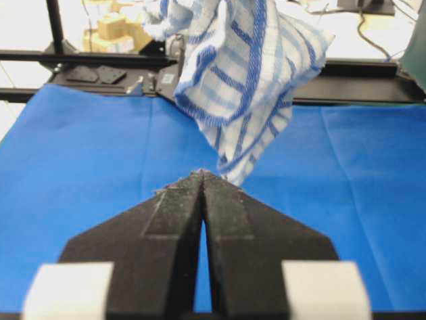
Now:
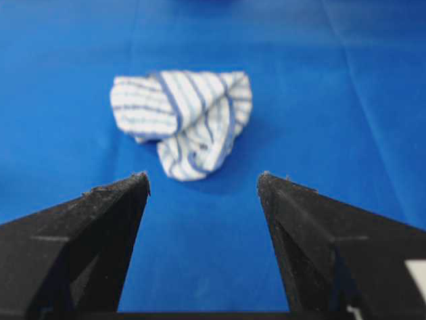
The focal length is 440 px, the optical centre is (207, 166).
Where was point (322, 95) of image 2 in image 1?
[330, 235]
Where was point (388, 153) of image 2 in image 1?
[400, 304]
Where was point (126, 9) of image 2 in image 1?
[138, 141]
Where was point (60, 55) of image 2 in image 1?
[73, 190]
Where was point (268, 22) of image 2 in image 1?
[274, 154]
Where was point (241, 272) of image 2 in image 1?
out of view
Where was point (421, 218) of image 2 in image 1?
out of view
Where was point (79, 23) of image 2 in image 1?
[92, 156]
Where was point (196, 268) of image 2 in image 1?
out of view
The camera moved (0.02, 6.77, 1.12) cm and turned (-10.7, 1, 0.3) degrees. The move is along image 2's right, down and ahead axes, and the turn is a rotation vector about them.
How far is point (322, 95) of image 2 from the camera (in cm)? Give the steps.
In image 1: (330, 235)
Lens distortion: small
Without the rotation = (330, 235) rotated by (10.7, -1, -0.3) degrees = (321, 152)
Shift in y = 152 - 95 = 57 px
Pixels from centre = 152 - 166 = -14 px
Depth = (focal length × move down - pixels from centre × move ahead) / shift = (440 × 6.77 - (-14) × 1.12) / 57 = (2978.8 - (-15.68)) / 57 = 2994.48 / 57 = 52.5 cm
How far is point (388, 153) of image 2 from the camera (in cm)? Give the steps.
In image 1: (400, 304)
Lens distortion: small
Without the rotation = (400, 304) rotated by (10.7, -1, -0.3) degrees = (384, 216)
Shift in y = 216 - 153 = 63 px
Pixels from centre = 216 - 166 = 50 px
Depth = (focal length × move down - pixels from centre × move ahead) / shift = (440 × 6.77 - 50 × 1.12) / 63 = (2978.8 - 56) / 63 = 2922.8 / 63 = 46.4 cm
